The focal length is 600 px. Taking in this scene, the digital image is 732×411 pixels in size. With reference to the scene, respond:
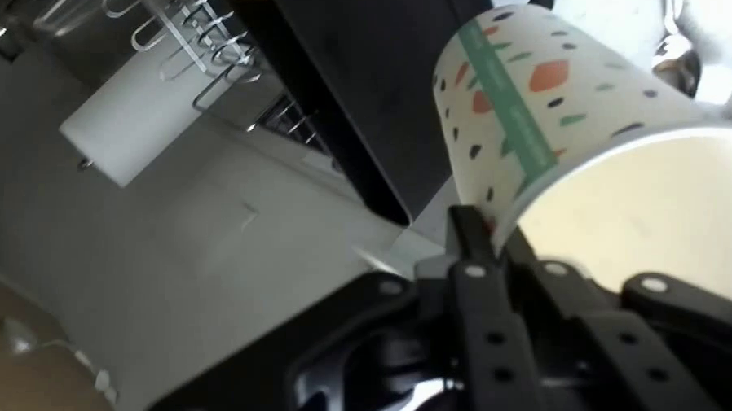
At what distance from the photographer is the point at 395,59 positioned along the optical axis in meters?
0.35

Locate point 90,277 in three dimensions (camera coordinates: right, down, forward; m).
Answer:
(-0.432, 0.112, 0.948)

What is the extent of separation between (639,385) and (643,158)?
12.4 cm

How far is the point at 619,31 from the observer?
0.41 meters

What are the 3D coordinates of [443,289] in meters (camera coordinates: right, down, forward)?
(0.017, 0.018, 0.130)

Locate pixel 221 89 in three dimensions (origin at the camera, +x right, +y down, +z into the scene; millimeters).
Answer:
(-176, -142, 723)

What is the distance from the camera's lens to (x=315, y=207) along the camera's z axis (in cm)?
82.2

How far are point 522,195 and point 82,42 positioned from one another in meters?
1.13

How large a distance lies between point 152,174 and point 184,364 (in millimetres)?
406

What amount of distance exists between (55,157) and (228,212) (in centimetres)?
56.2

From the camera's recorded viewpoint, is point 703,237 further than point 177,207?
No

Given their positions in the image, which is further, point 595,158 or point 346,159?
point 346,159

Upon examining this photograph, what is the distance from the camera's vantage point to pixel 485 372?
3.55 inches

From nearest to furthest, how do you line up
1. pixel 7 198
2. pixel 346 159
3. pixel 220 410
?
1. pixel 220 410
2. pixel 346 159
3. pixel 7 198

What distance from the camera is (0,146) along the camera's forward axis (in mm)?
1405

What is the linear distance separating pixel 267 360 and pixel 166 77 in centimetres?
75.7

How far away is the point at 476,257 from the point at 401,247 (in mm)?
578

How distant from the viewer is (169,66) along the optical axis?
2.565 ft

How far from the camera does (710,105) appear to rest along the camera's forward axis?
41.1cm

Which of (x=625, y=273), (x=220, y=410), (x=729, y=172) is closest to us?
(x=220, y=410)

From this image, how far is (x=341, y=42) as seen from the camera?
12.54 inches

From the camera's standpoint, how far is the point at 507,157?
0.15 m

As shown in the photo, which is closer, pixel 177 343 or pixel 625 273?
pixel 625 273
